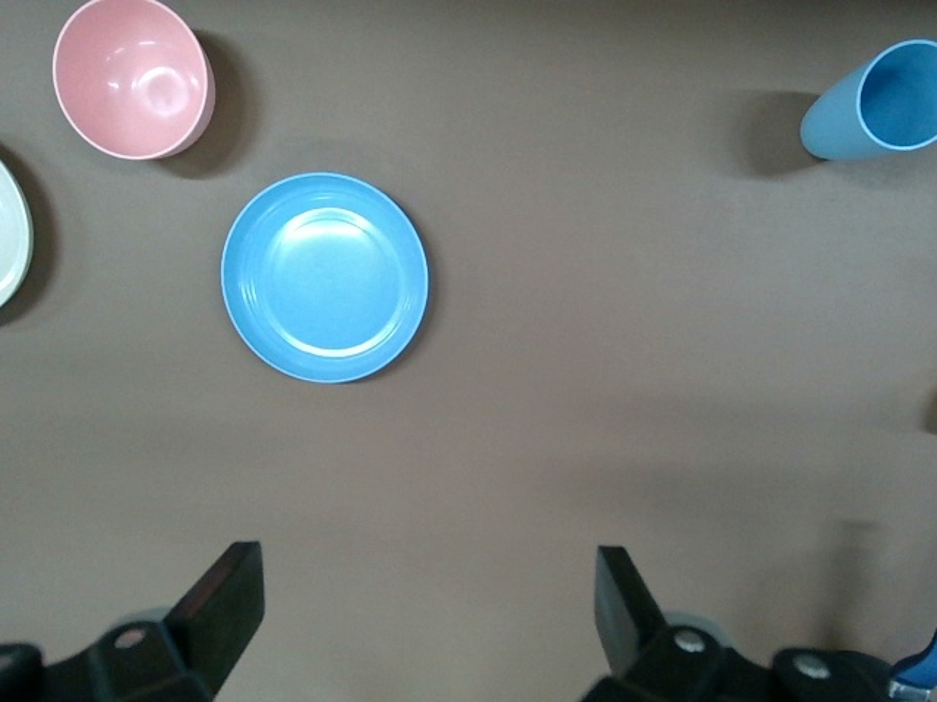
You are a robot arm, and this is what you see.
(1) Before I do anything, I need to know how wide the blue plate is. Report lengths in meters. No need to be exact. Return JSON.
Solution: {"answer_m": 0.20}
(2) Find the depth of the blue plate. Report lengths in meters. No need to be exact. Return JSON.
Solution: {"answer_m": 0.55}
